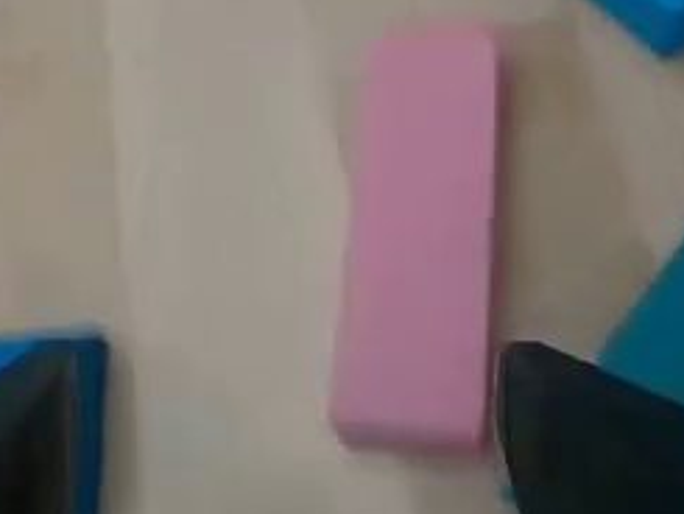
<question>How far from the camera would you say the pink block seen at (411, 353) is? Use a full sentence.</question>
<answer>The pink block seen at (411, 353) sits 14.4 cm from the camera.</answer>
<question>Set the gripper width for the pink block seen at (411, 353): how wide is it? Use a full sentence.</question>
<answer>For the pink block seen at (411, 353), the width is 2.3 cm.</answer>
